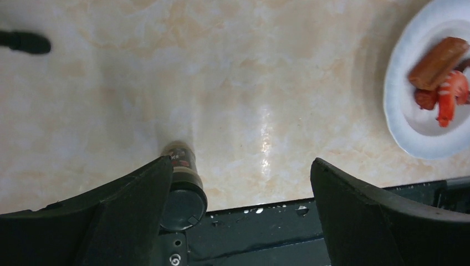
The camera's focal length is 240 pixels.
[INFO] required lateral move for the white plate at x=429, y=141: right
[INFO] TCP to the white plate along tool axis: 11.7cm
